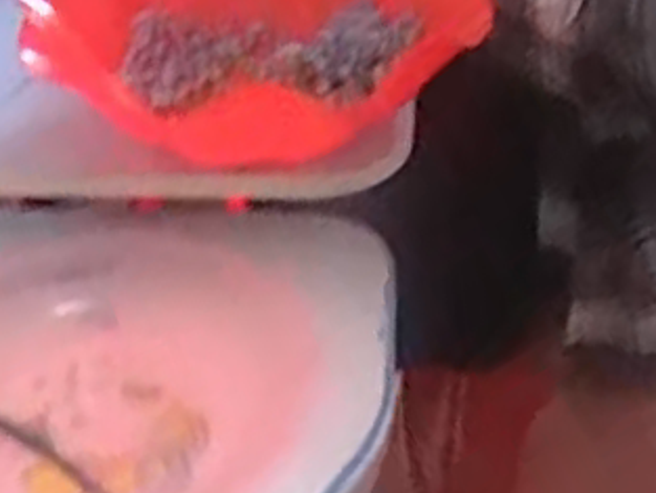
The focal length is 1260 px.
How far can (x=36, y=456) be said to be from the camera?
0.562m

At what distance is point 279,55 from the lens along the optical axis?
0.662 metres

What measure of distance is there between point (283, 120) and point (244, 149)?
2.3cm

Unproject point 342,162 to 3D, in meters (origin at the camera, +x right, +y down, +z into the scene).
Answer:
(0.007, -0.041, 0.613)

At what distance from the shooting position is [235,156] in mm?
592

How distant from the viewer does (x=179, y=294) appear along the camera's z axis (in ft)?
2.128

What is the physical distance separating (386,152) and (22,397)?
0.209 metres

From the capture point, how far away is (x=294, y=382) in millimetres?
603

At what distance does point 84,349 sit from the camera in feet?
2.008

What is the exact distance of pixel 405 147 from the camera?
2.040 ft

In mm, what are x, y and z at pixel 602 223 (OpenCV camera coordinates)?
(178, -16, 831)

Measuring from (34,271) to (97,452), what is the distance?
0.117 meters

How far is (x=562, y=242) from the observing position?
835mm

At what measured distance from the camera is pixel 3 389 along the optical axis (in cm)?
58.9

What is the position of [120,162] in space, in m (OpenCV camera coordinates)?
(-0.101, -0.041, 0.611)
